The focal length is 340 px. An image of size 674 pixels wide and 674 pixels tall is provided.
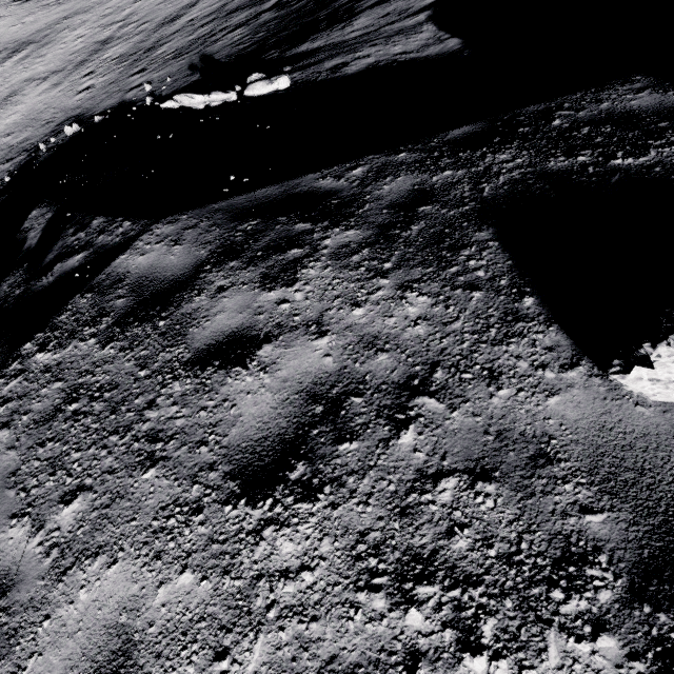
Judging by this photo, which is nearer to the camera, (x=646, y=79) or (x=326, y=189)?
(x=326, y=189)

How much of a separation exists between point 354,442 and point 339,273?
1.49m

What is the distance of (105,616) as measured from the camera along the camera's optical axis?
6.35ft

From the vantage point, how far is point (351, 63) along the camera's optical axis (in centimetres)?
872

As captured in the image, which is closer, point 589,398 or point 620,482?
point 620,482

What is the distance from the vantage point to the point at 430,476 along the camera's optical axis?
76.2 inches

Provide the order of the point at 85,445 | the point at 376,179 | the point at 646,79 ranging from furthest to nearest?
the point at 646,79, the point at 376,179, the point at 85,445

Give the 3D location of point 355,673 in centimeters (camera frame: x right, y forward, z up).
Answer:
(9, 159, -158)

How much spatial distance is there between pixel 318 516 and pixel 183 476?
3.22ft

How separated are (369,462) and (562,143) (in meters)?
3.94

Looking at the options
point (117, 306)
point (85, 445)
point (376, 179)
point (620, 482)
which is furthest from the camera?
point (376, 179)

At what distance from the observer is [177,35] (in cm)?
2122

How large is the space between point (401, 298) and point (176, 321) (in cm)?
204

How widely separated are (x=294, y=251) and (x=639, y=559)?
3.13m

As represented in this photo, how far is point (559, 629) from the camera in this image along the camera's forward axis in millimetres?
1511

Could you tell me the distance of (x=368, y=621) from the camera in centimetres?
167

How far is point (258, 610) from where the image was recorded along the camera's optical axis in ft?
5.88

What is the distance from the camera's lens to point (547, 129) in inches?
152

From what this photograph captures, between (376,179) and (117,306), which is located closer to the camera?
(117,306)

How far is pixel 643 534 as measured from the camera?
161cm

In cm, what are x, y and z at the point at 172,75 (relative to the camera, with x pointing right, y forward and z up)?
(-807, 1650, 1281)

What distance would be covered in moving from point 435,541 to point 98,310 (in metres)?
3.66

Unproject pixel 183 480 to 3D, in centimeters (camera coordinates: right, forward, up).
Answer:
(-102, 225, -96)
